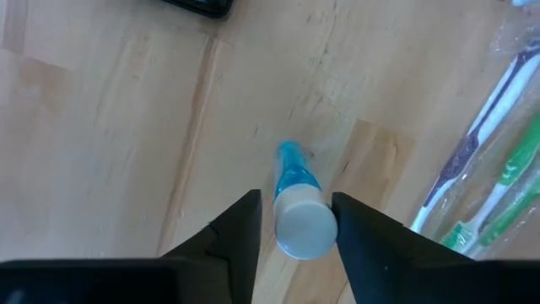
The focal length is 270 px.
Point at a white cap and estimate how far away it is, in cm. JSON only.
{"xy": [306, 224], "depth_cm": 9.3}
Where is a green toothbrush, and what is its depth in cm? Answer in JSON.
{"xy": [460, 239], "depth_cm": 19.6}
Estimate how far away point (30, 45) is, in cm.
16.1
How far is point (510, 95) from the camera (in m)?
0.18
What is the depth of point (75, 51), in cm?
16.2
